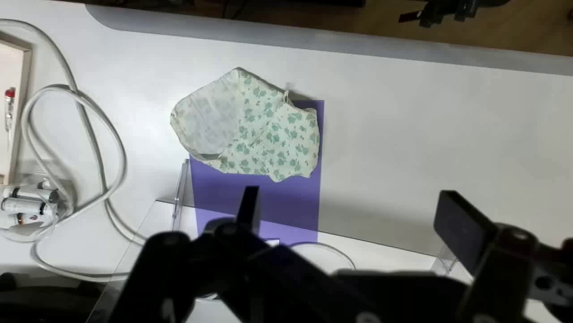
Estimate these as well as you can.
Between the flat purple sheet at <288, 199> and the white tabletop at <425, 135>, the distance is 30.7 cm.
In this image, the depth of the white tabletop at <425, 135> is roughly 66.3 cm.
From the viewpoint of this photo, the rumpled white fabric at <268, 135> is 61.6 cm away.
